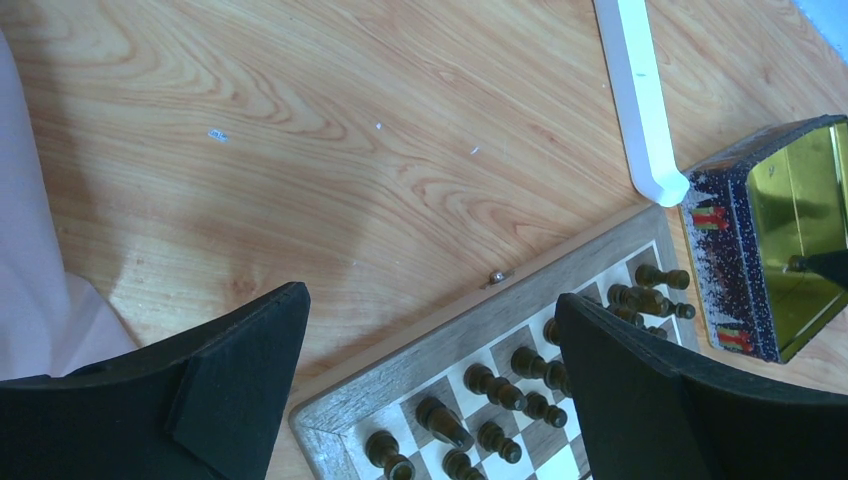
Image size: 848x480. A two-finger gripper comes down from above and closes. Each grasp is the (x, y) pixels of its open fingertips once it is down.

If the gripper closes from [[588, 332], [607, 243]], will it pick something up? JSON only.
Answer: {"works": false, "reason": "misses"}

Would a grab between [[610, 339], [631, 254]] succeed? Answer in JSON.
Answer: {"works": true}

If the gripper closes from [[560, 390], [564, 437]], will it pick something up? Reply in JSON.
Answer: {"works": false, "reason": "misses"}

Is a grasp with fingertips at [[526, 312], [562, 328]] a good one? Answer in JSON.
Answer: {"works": false, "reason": "misses"}

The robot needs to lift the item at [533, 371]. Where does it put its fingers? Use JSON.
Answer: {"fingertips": [[523, 342], [531, 390]]}

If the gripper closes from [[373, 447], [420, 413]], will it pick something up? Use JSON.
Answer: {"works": false, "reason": "finger_hits_object"}

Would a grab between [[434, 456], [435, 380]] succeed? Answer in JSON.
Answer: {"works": true}

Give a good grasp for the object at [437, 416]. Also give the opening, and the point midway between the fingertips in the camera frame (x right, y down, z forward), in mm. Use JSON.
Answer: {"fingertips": [[404, 424], [464, 413]], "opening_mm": 35, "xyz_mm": [2, 92, 227]}

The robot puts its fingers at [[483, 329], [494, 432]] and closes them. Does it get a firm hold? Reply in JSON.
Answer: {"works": true}

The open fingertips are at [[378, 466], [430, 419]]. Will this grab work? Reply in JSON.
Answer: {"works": false, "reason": "misses"}

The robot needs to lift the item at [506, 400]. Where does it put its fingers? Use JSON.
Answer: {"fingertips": [[460, 402], [505, 364]]}

